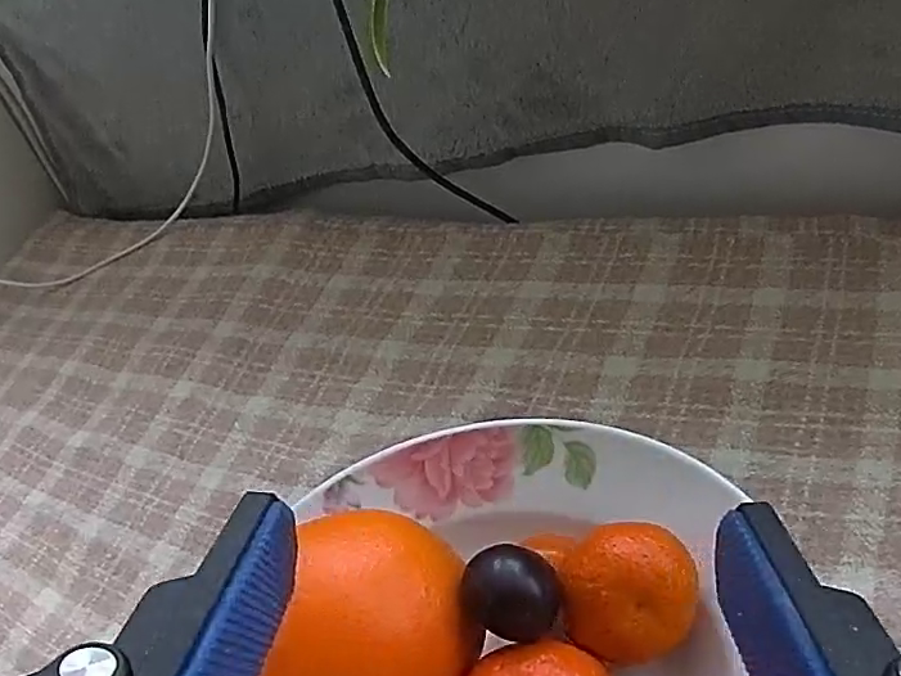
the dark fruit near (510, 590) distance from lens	7.0 in
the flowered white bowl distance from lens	9.4 in
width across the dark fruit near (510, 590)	1.0 in
